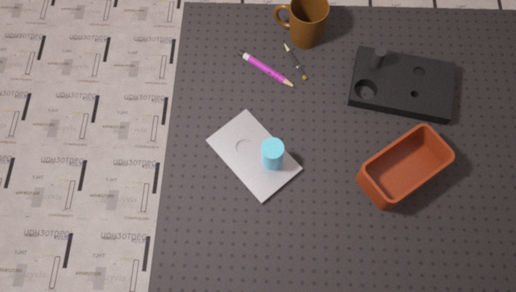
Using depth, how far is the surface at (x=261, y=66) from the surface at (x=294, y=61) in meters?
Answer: 0.07 meters
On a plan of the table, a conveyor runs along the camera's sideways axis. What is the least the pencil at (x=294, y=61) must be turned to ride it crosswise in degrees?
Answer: 23 degrees
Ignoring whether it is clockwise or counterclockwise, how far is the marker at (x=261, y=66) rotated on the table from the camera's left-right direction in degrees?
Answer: 37 degrees
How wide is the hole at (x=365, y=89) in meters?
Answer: 0.04 meters
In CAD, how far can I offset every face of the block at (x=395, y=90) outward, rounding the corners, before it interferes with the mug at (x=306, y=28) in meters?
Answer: 0.08 meters
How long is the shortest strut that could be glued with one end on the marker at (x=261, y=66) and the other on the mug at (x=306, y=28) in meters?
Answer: 0.08 meters
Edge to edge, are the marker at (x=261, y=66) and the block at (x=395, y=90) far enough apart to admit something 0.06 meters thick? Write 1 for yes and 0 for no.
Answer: 1
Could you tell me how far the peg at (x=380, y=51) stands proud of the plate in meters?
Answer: 0.04 meters
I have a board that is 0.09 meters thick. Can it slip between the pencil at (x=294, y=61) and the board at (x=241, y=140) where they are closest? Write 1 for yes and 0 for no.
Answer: 1
